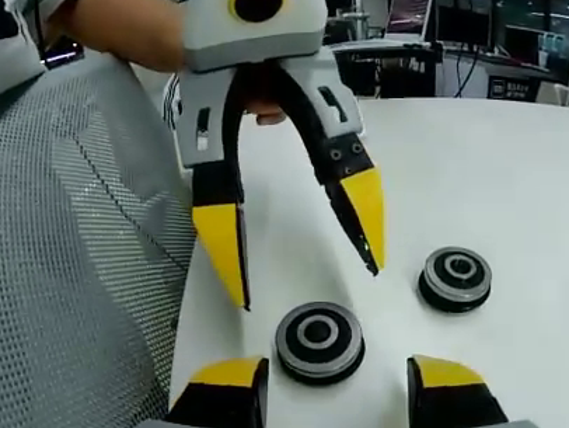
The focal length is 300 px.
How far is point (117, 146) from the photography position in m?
0.211

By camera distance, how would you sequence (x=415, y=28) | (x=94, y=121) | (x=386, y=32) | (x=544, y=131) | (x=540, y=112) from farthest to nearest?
(x=386, y=32)
(x=415, y=28)
(x=540, y=112)
(x=544, y=131)
(x=94, y=121)

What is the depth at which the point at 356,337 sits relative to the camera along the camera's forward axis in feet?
0.417

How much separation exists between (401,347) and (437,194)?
162mm

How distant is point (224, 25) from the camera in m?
0.120

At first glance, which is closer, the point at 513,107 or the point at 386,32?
the point at 513,107

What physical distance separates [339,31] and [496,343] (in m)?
3.965

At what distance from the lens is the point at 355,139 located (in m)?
0.142

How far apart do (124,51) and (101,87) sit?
66 millimetres

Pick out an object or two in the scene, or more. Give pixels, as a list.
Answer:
- rings (318, 376)

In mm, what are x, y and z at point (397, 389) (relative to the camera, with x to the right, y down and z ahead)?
(51, 83, 115)

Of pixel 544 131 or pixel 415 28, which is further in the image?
pixel 415 28

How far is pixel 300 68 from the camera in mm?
150

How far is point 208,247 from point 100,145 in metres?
0.145

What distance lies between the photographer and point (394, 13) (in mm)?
711

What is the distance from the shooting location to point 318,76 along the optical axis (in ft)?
0.494

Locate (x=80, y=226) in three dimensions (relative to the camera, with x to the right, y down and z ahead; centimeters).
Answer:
(-13.3, 0.7, 15.8)

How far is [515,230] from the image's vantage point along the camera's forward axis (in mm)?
186
